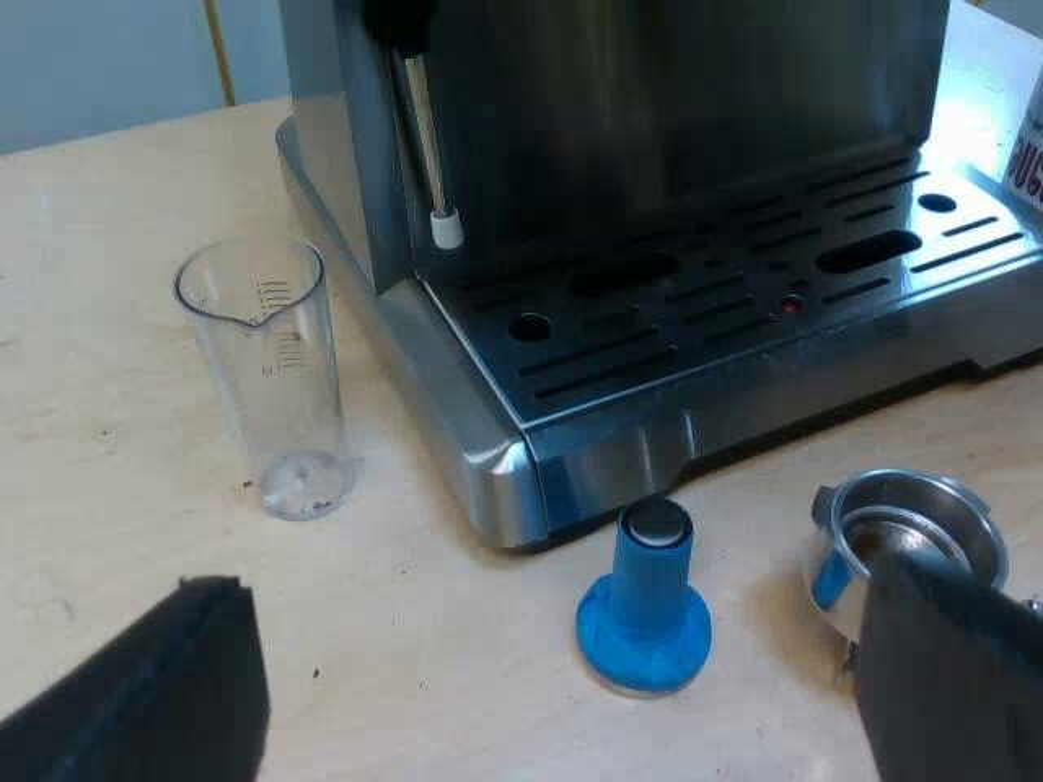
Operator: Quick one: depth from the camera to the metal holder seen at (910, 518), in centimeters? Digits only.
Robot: 35.7
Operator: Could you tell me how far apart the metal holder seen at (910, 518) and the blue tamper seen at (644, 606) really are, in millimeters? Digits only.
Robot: 102
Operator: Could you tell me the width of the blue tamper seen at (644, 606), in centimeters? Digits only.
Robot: 4.5
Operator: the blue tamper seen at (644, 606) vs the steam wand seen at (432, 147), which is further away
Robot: steam wand
